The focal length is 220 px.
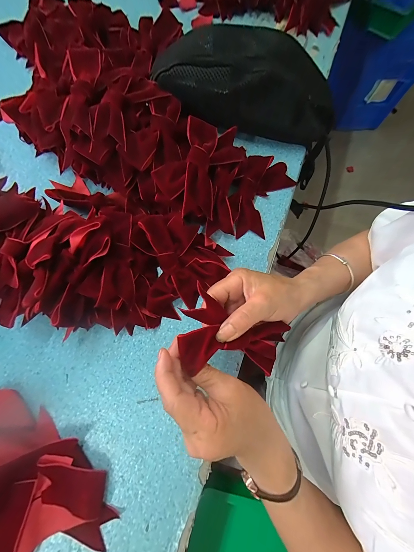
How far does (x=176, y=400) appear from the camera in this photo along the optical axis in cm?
16.5

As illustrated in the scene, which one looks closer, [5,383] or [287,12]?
[5,383]

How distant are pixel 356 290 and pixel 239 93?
0.295 meters

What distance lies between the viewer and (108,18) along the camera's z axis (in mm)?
384

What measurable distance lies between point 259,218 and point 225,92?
174 millimetres

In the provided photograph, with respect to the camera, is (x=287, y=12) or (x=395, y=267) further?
(x=287, y=12)

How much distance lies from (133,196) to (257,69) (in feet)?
0.752

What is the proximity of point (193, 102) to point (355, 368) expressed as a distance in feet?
1.268

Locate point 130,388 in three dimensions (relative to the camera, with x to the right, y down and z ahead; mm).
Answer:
(-93, 137, 273)

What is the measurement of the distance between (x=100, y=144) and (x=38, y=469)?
14.34 inches

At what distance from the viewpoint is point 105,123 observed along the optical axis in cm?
25.8

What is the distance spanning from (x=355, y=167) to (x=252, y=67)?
1.095m

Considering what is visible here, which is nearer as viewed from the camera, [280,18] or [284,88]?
[284,88]

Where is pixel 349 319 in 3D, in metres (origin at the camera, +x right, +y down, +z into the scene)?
(0.146, 0.045, 0.227)

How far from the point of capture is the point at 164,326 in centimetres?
28.9

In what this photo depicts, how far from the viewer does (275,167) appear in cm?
32.4

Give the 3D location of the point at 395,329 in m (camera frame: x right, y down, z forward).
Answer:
(0.158, 0.045, 0.187)

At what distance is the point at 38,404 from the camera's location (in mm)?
267

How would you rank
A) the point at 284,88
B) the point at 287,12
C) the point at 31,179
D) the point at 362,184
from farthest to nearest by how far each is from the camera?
the point at 362,184, the point at 287,12, the point at 31,179, the point at 284,88

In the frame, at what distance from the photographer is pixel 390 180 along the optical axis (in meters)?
1.194

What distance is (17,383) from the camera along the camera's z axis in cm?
27.3

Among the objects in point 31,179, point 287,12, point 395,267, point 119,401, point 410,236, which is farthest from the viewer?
point 287,12

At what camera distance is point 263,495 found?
0.205 metres
